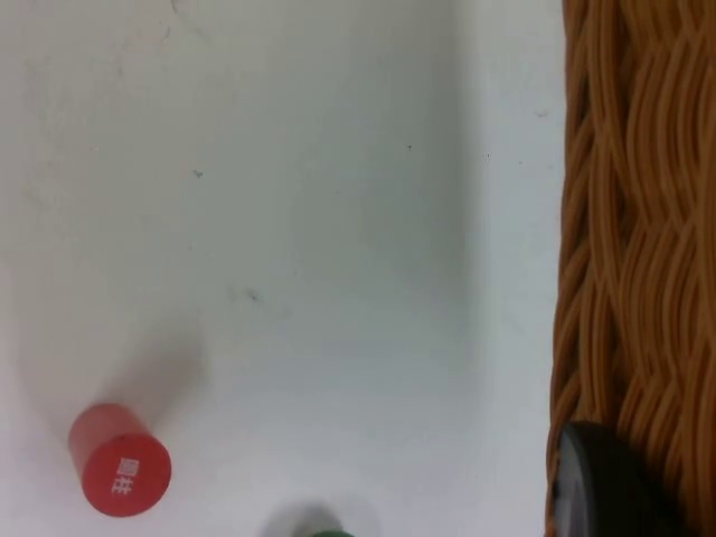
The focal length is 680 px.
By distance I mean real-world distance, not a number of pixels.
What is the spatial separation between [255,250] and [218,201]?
0.027 metres

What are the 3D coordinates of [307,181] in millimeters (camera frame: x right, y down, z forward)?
(-26, -47, 327)

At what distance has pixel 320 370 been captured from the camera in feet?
1.080

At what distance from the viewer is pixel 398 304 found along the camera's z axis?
0.349 m

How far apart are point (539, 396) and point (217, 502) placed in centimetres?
18.8

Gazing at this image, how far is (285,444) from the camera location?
12.65 inches

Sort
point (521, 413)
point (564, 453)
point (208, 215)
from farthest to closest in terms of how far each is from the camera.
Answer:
point (521, 413)
point (208, 215)
point (564, 453)

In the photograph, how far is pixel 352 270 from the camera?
33.8 centimetres

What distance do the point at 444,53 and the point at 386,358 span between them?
163 mm

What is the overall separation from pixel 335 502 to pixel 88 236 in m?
0.167

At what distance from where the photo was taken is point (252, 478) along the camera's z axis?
0.314 meters

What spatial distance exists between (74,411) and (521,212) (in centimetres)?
24.9

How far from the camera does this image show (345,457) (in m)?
0.335

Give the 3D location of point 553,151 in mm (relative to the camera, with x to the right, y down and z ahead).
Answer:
(110, -74, 397)

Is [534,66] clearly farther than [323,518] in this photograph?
Yes

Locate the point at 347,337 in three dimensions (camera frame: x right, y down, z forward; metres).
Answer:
(-0.007, 0.028, 0.336)

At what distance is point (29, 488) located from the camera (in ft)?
0.894

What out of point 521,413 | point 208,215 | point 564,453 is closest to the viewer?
point 564,453

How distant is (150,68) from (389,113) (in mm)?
117

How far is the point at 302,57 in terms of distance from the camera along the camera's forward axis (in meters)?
0.326

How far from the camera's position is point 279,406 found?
32.0 centimetres

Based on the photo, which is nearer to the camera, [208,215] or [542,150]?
[208,215]
